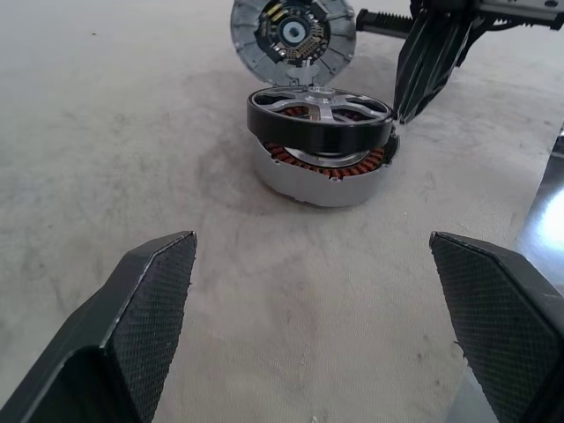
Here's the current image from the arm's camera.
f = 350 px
please estimate depth for the spot at pixel x=540, y=211
[a] 8.8 inches
[b] 17.7 inches
[a]

How much is the distance from the spot at pixel x=332, y=268 to the spot at pixel x=75, y=135?
[a] 19.6 inches
[b] 31.9 inches
[c] 12.0 inches
[d] 7.4 inches
[d]

Is the spot at pixel x=256, y=141 located more distant from the camera compared to the spot at pixel x=456, y=260?
[a] Yes
[b] No
[a]

How much more distant than the spot at pixel x=332, y=268 is the spot at pixel x=304, y=13?
[a] 0.9 inches
[b] 1.3 inches
[c] 1.9 inches
[c]

Distance, the spot at pixel x=359, y=372 to the spot at pixel x=540, y=211?
[a] 6.7 inches
[b] 11.0 inches
[a]

Need to know if the spot at pixel x=359, y=372 is further from the camera than the spot at pixel x=75, y=135.
[a] No
[b] Yes
[a]

Can you measure the spot at pixel x=256, y=141 to the spot at pixel x=456, y=260?
[a] 5.4 inches
[b] 2.6 inches
[c] 24.8 inches
[d] 11.6 inches
[a]

